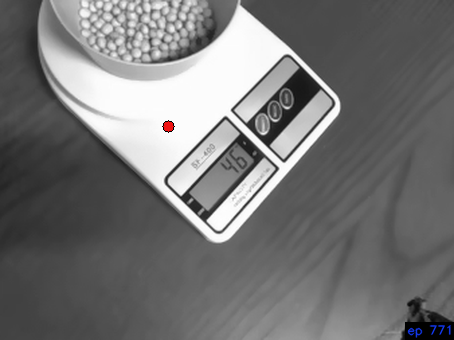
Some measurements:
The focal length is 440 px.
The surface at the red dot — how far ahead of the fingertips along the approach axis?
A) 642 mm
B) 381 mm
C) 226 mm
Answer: C
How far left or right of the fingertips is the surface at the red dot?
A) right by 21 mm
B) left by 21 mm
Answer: B
